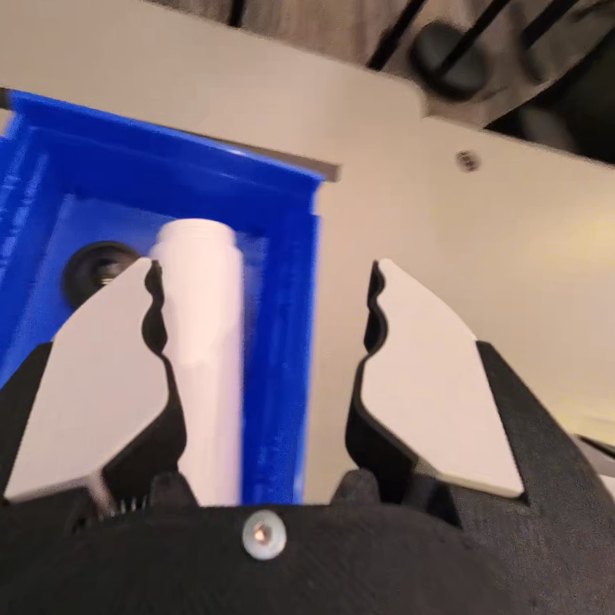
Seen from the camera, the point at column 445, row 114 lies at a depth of 1.586 m.
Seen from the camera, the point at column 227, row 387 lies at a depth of 0.247 m.
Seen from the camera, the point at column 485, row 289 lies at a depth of 0.494 m.
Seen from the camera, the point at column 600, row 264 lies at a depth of 0.587 m.
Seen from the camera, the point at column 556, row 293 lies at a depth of 0.538 m.
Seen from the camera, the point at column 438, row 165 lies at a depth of 0.514 m.
